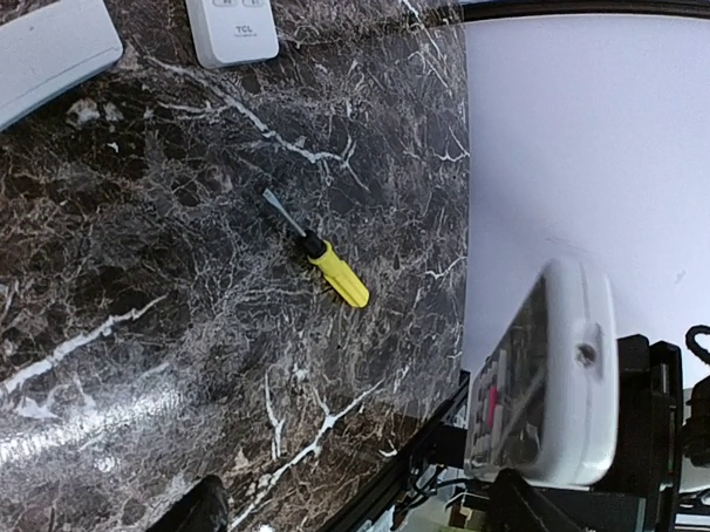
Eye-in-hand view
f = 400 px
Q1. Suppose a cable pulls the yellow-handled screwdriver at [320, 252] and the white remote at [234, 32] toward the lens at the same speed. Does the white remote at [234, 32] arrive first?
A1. yes

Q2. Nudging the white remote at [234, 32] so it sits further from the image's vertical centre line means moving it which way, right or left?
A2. left

